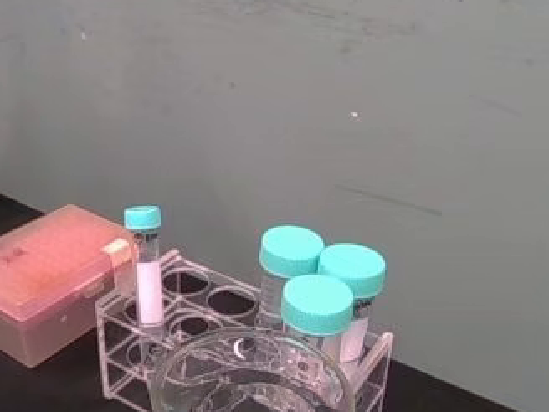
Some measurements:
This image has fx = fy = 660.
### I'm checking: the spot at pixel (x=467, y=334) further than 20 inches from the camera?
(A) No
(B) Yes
(B)

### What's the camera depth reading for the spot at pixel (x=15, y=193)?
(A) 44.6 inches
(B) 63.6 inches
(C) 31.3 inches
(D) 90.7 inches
(A)

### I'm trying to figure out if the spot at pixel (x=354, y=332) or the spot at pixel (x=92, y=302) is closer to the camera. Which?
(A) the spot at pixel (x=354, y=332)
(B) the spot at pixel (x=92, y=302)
(A)

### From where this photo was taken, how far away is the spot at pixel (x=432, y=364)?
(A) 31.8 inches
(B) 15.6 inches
(A)

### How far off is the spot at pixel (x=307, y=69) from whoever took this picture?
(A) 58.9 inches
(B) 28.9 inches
(B)

